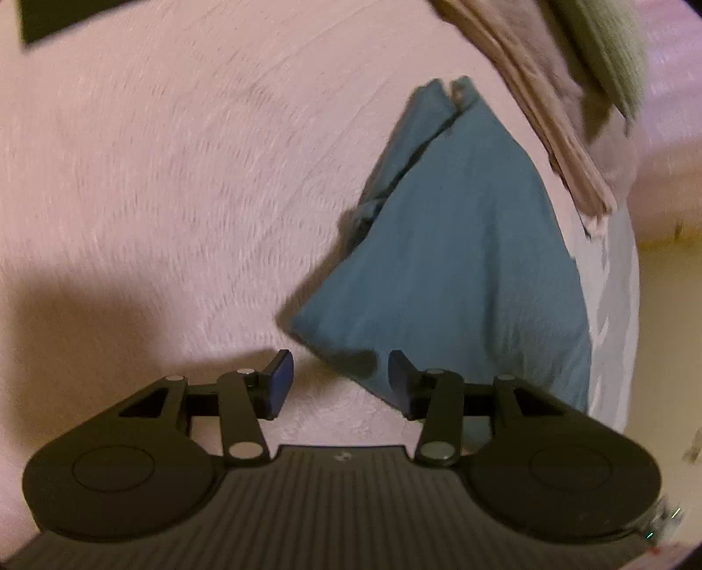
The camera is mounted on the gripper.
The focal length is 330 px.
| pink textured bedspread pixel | column 154, row 174 |
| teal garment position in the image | column 455, row 245 |
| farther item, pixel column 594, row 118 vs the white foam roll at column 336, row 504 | no white foam roll in view |
